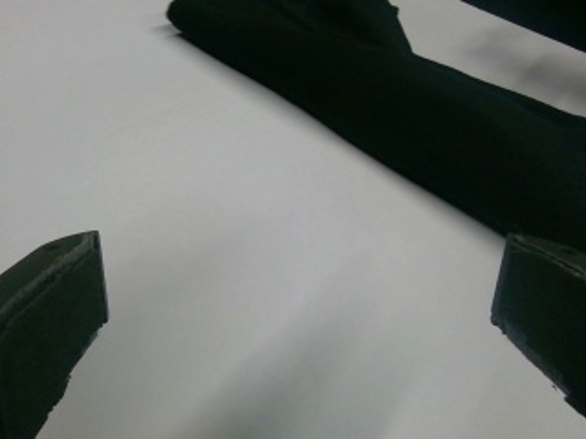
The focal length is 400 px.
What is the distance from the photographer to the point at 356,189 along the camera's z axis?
9.16 inches

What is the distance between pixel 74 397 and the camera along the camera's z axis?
0.422 feet

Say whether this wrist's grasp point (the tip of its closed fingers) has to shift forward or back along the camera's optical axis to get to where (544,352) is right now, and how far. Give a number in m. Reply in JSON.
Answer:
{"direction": "back", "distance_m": 0.032}

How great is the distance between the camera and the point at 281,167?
231mm

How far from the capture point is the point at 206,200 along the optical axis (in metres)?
0.201

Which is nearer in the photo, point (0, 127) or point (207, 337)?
point (207, 337)

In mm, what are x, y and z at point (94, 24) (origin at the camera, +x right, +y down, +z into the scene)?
(-151, -148, 290)

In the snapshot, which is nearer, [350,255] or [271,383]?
[271,383]

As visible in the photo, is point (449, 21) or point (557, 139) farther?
point (449, 21)

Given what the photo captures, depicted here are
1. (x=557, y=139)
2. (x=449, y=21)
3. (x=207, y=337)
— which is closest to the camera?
(x=207, y=337)

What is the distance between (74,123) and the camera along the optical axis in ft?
0.704

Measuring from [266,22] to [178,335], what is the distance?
24.0 cm

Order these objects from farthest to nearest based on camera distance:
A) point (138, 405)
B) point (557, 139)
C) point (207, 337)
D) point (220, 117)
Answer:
point (557, 139)
point (220, 117)
point (207, 337)
point (138, 405)

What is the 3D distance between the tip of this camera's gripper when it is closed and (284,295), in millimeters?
66

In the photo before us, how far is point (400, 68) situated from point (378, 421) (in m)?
0.215

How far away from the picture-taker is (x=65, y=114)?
0.218m

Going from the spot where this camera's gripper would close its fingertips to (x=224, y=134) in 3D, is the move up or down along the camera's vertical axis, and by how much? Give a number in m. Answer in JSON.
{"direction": "up", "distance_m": 0.059}

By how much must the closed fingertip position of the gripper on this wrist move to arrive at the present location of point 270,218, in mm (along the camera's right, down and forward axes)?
(-13, -8, 89)

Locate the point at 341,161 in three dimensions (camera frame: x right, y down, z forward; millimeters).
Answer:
(29, -35, 246)

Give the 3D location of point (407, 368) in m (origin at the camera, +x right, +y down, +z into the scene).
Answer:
(0.047, 0.062, 0.168)

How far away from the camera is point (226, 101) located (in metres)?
0.260

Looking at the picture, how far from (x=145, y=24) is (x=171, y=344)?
26.8cm

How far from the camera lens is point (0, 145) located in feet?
0.628

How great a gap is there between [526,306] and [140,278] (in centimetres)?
13.8

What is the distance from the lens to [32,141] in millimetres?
198

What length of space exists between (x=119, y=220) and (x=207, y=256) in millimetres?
45

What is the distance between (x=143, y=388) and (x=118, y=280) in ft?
0.153
